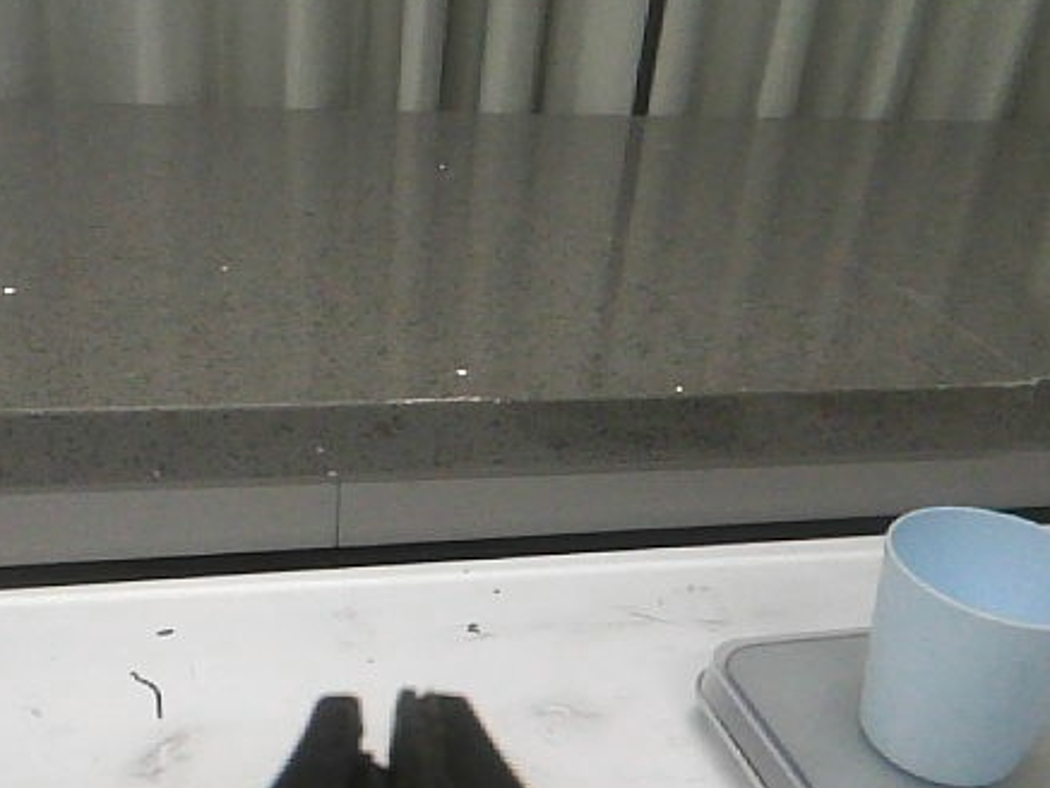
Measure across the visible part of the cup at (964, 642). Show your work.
True size ≈ 10.0 cm
Endpoints: (903, 766), (1026, 521)
Size in pixels = √((1026 − 903)² + (766 − 521)²) = 274 px
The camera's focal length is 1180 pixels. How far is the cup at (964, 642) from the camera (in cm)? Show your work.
Depth = focal length × true size / size in pixels = 1180 × 10.0 / 274 = 43.1 cm
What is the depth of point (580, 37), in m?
1.144
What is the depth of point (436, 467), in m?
0.585
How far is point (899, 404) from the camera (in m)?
0.616
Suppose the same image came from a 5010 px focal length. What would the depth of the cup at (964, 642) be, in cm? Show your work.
Depth = focal length × true size / size in pixels = 5010 × 10.0 / 274 = 182.8 cm
